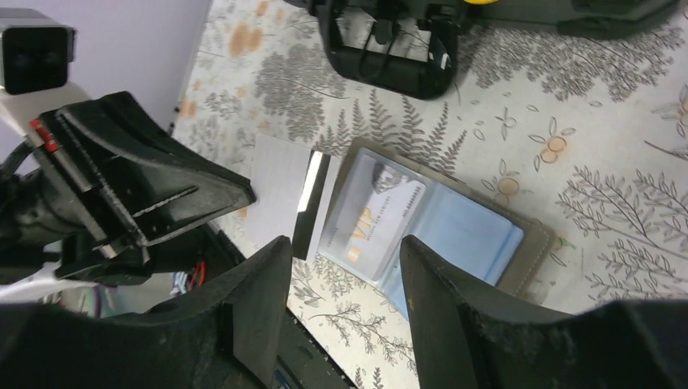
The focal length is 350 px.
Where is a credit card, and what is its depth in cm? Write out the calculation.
Position in the image: (378, 200)
Edge pixels: (344, 265), (394, 168)
Apparent span = √((394 − 344)² + (265 − 168)²) = 109 px
Real span ≈ 8.7 cm
Depth = focal length × real span / apparent span = 350 × 8.7 / 109 = 27.9 cm
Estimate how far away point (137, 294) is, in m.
0.61
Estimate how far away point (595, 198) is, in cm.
19.2
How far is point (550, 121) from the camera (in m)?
0.21
